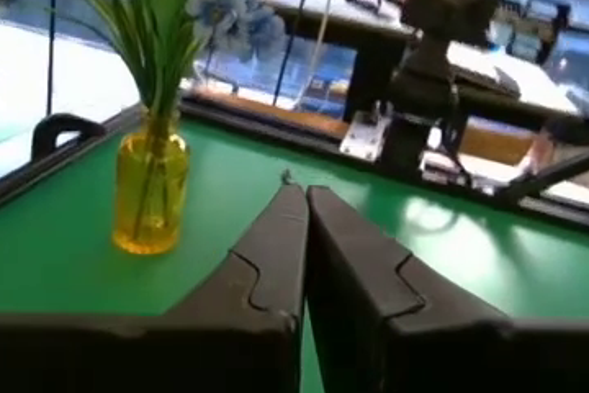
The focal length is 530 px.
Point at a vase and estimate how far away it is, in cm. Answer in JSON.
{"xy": [151, 153], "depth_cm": 46.2}
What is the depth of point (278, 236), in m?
0.080
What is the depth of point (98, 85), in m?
3.172
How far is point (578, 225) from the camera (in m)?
0.689
